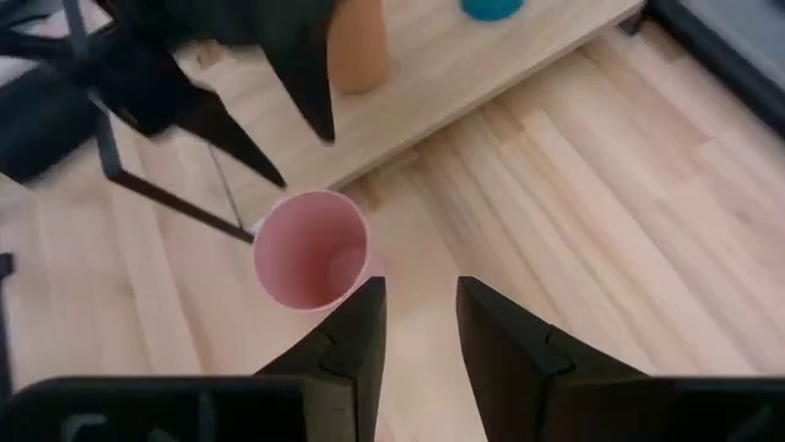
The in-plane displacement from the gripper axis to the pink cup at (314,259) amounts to 7.7 centimetres to the left and 9.3 centimetres down.
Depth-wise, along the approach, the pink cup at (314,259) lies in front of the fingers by 21.5 centimetres.
